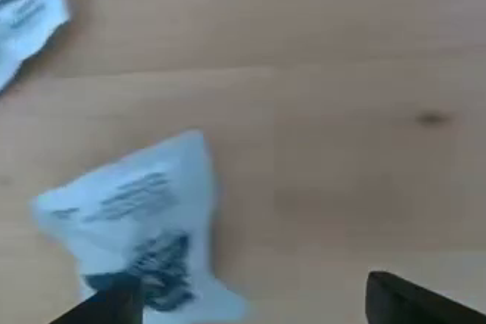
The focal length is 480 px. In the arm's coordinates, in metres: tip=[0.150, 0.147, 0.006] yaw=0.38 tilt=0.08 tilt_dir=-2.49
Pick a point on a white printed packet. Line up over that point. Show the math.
White printed packet: at (137, 231)
Where the gripper would land: (251, 260)
Offset right in the picture ≈ -0.026 m
Offset up in the picture ≈ 0.013 m
Picture right, in the arm's axes = (cos(yaw), sin(yaw)) = (cos(0.38), sin(0.38)) = (0.929, 0.371)
Picture up, in the arm's axes = (-sin(yaw), cos(yaw)) = (-0.371, 0.929)
Move = offset right × picture right + offset up × picture up = -0.026 × (0.929, 0.371) + 0.013 × (-0.371, 0.929) = (-0.029, 0.002) m
Target = tip + move = (0.150, 0.147) + (-0.029, 0.002) = (0.121, 0.149) m
Distance to move = √((-0.029)² + 0.002²) = 0.029 m
Lined up to begin with (within 0.02 m)? 0.029 ≥ 0.02, so no
